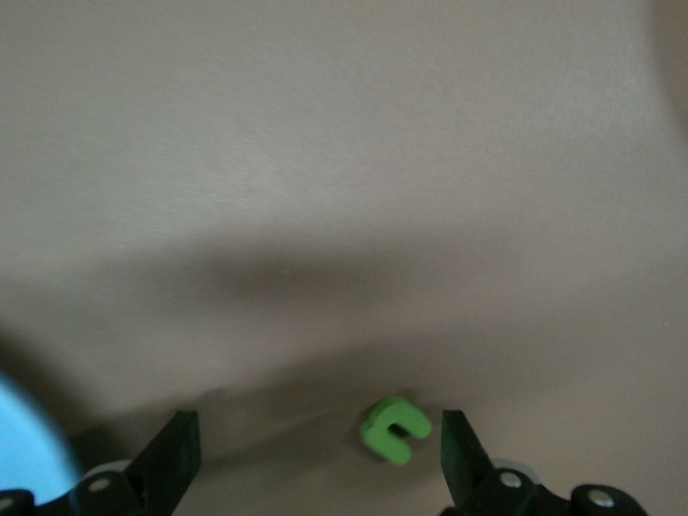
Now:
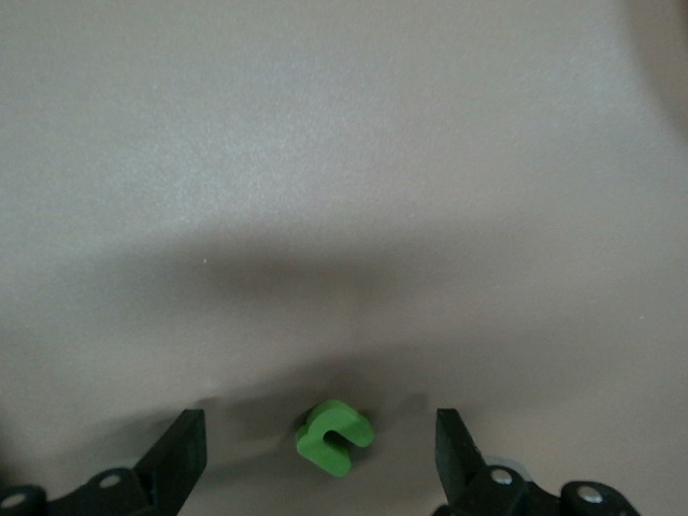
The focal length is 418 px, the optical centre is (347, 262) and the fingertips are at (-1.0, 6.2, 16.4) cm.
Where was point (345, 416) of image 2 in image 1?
[406, 410]
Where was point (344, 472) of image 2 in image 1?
[406, 460]
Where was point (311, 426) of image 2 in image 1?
[377, 419]
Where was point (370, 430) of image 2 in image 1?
[428, 423]
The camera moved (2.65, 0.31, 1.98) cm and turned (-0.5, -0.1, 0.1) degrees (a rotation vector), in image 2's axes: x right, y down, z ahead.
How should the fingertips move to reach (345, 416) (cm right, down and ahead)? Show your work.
In image 1: (406, 410)
Lens distortion: small
Corrected for the turn = (406, 410) rotated by (0.5, 0.1, -0.1) degrees = (407, 406)
Shift in x = 407 - 345 = 62 px
Pixels from centre = 407 - 347 = 60 px
Depth = (focal length * move right - pixels from centre * move ahead) / shift = (418 * 2.65 - 60 * 1.98) / 62 = (1107.7 - 118.8) / 62 = 988.9 / 62 = 15.9 cm
Right of the camera = (x - centre x) * depth / focal length = (345 - 347) * 15.9 / 418 = -0.1 cm
Down from the camera = (y - centre y) * depth / focal length = (416 - 262) * 15.9 / 418 = 5.9 cm
Offset = (right, down, depth) - fingertips = (-0.1, 5.9, 15.9) - (-1.0, 6.2, 16.4) = (0.9, -0.3, -0.5) cm
Between the fingers? yes
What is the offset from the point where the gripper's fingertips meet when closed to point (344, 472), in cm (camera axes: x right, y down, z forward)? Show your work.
In image 1: (406, 460)
Lens distortion: small
Corrected for the turn = (406, 460) rotated by (0.5, 0.1, -0.1) degrees = (407, 455)
Shift in x = 407 - 344 = 63 px
Pixels from centre = 407 - 347 = 60 px
Depth = (focal length * move right - pixels from centre * move ahead) / shift = (418 * 2.65 - 60 * 1.98) / 63 = (1107.7 - 118.8) / 63 = 988.9 / 63 = 15.7 cm
Right of the camera = (x - centre x) * depth / focal length = (344 - 347) * 15.7 / 418 = -0.1 cm
Down from the camera = (y - centre y) * depth / focal length = (472 - 262) * 15.7 / 418 = 7.9 cm
Offset = (right, down, depth) - fingertips = (-0.1, 7.9, 15.7) - (-1.0, 6.2, 16.4) = (0.9, 1.7, -0.7) cm
Between the fingers? maybe
